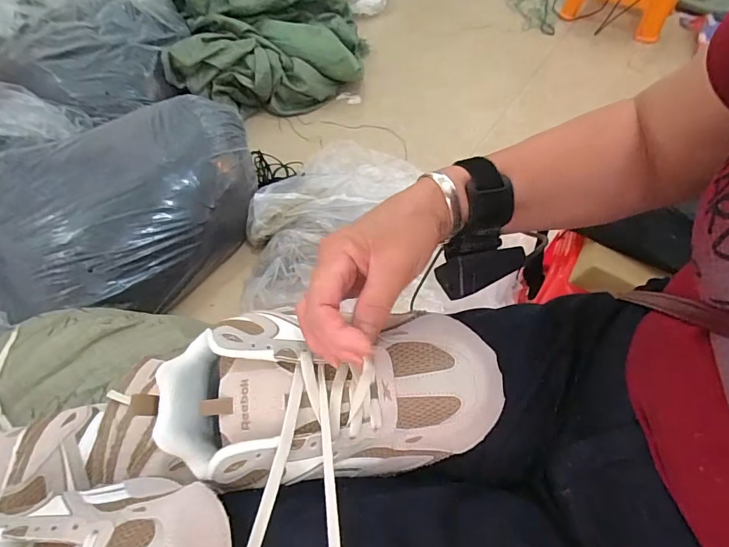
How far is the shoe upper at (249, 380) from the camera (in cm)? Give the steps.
Endpoints: (156, 408), (502, 380)
Actual span ≈ 25.3 cm
Apparent span = sqrt((502 - 156)^2 + (408 - 380)^2) = 347 px
Focal length ≈ 430 px
Depth = focal length * actual span / apparent span = 430 * 25.3 / 347 = 31.4 cm
